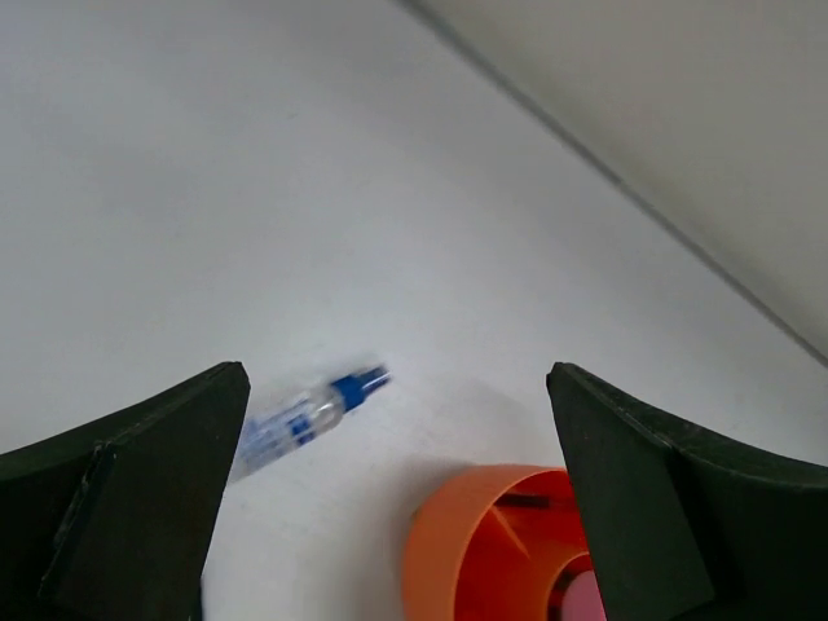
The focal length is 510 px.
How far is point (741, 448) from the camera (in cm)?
8.4
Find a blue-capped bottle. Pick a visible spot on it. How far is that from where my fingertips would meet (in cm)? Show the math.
Where the fingertips would meet: at (397, 373), depth ~ 14.9 cm
Blue-capped bottle: at (272, 434), depth ~ 33.0 cm
Ahead = object depth - fingertip depth = 33.0 - 14.9 = 18.1 cm
Right of the fingertips ~ -8.9 cm
Down from the fingertips ~ 6.0 cm
Distance = sqrt(ahead**2 + right**2 + down**2) = sqrt(18.1**2 + (-8.9)**2 + 6.0**2) = 21.0 cm
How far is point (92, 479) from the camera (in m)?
0.079
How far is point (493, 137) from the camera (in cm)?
46.3
